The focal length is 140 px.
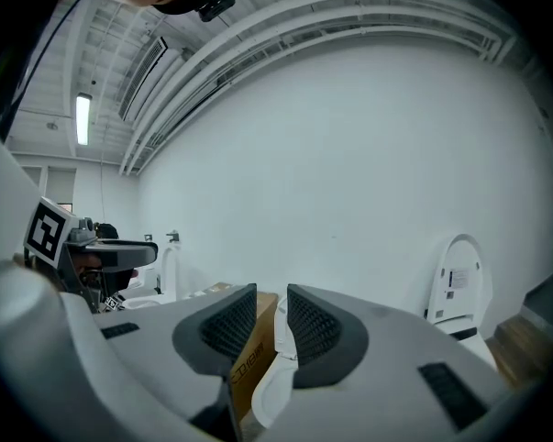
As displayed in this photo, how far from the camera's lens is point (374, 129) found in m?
0.584

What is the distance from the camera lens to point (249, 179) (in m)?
0.938

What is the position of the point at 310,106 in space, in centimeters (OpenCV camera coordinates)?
(22.2, -72.9, 72.7)

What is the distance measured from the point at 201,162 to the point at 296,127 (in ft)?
3.121

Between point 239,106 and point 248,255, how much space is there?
1.237 metres

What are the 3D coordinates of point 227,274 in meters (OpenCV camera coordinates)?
(-0.402, 0.448, 1.072)

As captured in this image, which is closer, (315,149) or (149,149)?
(315,149)

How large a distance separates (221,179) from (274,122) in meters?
0.599

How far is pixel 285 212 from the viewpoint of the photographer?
2.731 ft

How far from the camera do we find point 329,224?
0.724 meters

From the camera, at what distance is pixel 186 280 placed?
1.403 meters

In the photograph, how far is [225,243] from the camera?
3.498 feet

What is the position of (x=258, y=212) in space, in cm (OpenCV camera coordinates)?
(-12.2, -5.9, 91.7)

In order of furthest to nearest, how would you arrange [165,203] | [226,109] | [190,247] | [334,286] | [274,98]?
1. [165,203]
2. [190,247]
3. [226,109]
4. [274,98]
5. [334,286]

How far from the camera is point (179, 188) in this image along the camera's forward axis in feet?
4.533

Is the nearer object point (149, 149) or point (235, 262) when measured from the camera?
point (235, 262)

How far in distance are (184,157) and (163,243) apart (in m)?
1.251

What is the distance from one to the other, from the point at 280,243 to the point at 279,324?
457mm

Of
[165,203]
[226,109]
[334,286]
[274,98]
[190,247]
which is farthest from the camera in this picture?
[165,203]

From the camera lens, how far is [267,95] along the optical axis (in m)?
0.853

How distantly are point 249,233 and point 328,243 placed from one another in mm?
523

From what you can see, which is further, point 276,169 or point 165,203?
point 165,203

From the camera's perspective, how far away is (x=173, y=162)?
1.462m
